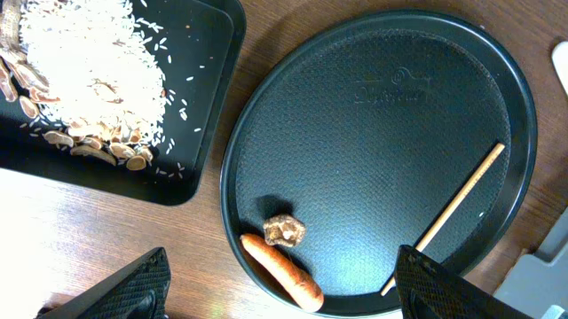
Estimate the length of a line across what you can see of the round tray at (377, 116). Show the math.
True size: about 36.1 cm
Edge pixels: (228, 239), (525, 83)
Size in pixels = sqrt((525 - 228)^2 + (239 - 83)^2) = 335 px
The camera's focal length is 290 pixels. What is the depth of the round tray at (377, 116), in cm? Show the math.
Distance from the camera = focal length * true size / size in pixels = 290 * 36.1 / 335 = 31.3 cm
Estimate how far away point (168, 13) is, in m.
0.245
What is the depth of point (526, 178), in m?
0.349
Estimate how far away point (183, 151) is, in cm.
28.5
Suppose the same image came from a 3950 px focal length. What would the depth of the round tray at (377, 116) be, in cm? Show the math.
Distance from the camera = focal length * true size / size in pixels = 3950 * 36.1 / 335 = 425.7 cm
